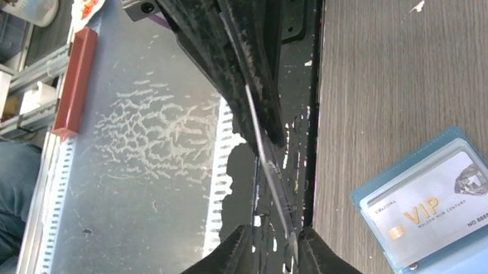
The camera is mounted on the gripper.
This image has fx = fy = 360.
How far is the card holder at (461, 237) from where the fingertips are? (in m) 0.177 m
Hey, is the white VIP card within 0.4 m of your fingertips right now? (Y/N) Y
